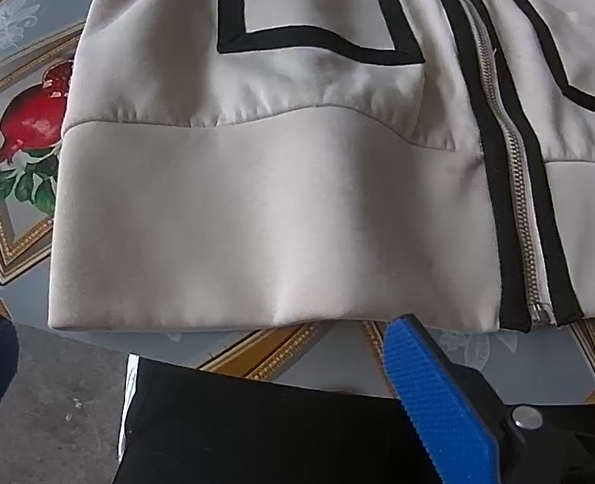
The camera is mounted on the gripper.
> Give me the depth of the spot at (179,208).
Approximately 180 millimeters.
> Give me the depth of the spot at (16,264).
Approximately 170 millimeters.
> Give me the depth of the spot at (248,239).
Approximately 179 millimeters.
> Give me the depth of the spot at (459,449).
Approximately 77 millimeters.
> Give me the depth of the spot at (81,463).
Approximately 560 millimeters.
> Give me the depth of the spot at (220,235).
Approximately 179 millimeters.
